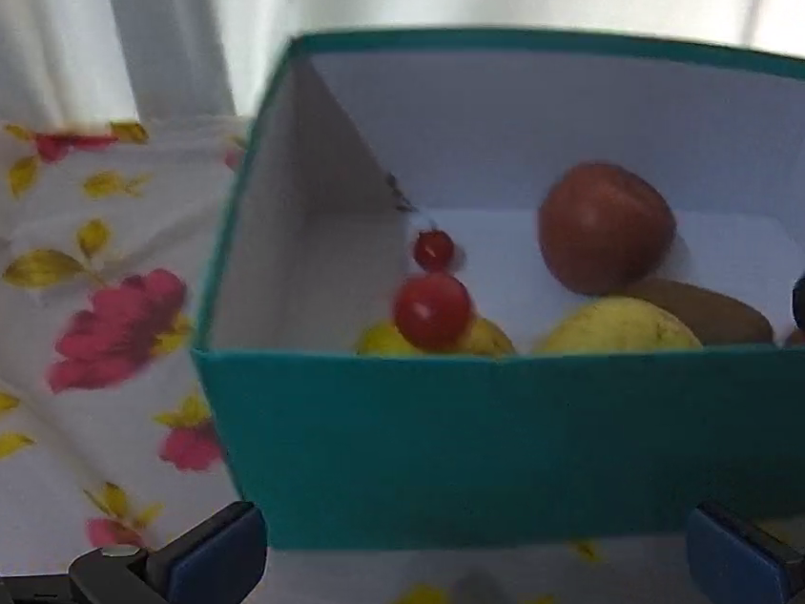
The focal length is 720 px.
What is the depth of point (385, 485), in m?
0.215
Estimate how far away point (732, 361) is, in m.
0.182
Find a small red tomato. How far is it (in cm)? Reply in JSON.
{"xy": [431, 312], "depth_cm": 22.8}
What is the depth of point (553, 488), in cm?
22.3
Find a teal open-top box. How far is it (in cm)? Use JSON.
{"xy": [781, 170], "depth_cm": 38.1}
